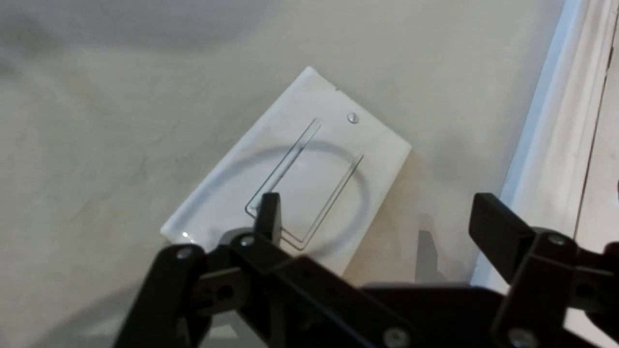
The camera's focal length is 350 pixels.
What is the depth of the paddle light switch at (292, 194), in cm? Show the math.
True size ~ 8.1 cm
Opposite edges: (232, 147), (358, 246)
Apparent size = sqrt((358 - 232)**2 + (246 - 147)**2) = 160 px
Depth = focal length * true size / apparent size = 350 * 8.1 / 160 = 17.7 cm
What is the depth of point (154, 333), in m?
0.078
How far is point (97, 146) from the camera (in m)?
0.158
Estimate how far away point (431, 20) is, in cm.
27.1
